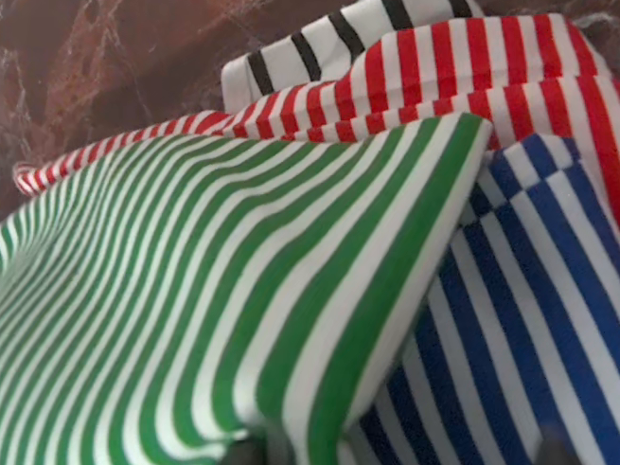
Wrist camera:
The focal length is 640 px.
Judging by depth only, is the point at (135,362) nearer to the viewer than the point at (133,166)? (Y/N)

Y.

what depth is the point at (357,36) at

Roughly 17.9 cm.

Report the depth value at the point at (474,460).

Roughly 14.6 cm.

